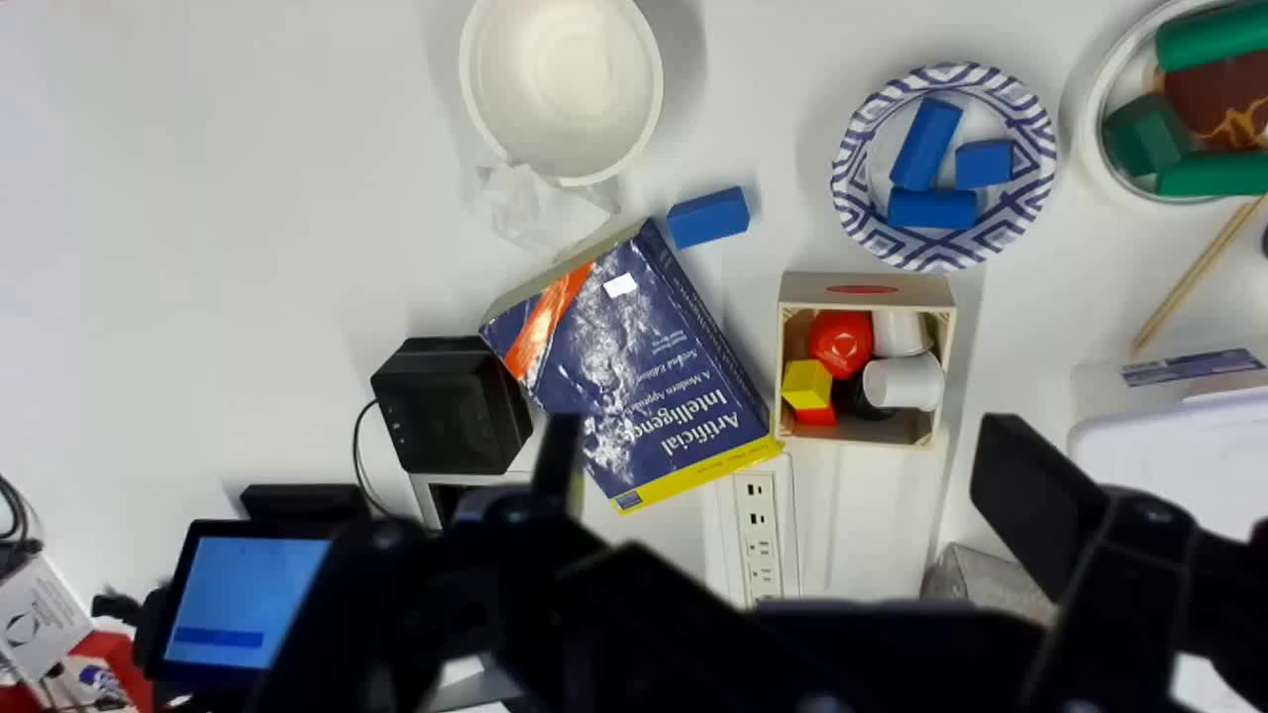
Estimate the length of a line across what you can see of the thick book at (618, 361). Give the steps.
Real span ≈ 24.3 cm
Edges: (559, 265), (694, 485)
Apparent span = √((694 − 559)² + (485 − 265)²) = 258 px
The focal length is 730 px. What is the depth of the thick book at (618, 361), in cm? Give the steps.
Distance = focal length × real span ÷ apparent span = 730 × 24.3 ÷ 258 = 68.8 cm
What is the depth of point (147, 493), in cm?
93.2
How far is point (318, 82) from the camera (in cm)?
61.0
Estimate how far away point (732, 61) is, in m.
0.555
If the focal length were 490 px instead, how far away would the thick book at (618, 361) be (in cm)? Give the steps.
Distance = focal length × real span ÷ apparent span = 490 × 24.3 ÷ 258 = 46.2 cm
